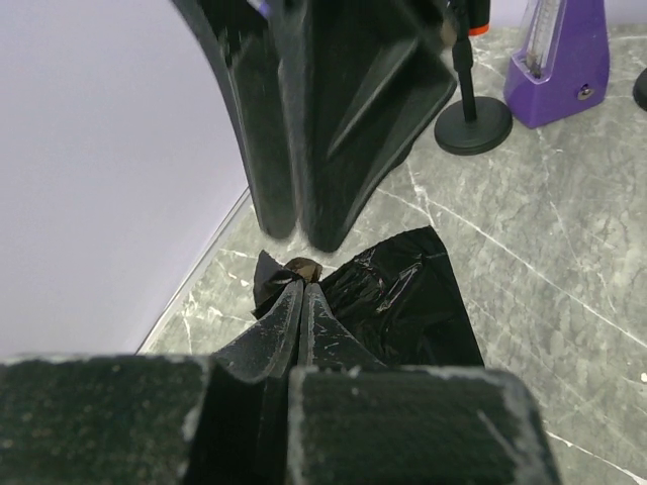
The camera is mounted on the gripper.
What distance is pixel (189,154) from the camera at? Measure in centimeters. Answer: It's about 63.5 centimetres away.
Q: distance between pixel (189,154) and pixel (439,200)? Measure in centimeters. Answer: I get 39.5 centimetres.
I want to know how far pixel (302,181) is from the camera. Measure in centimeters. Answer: Estimated at 13.3 centimetres.
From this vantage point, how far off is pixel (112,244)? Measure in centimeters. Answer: It's roughly 57.3 centimetres from the lens.
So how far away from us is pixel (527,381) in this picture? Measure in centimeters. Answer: 39.4 centimetres from the camera.
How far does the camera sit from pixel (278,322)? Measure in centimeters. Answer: 10.2 centimetres from the camera.
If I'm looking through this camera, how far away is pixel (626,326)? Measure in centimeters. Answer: I'd say 38.5 centimetres.
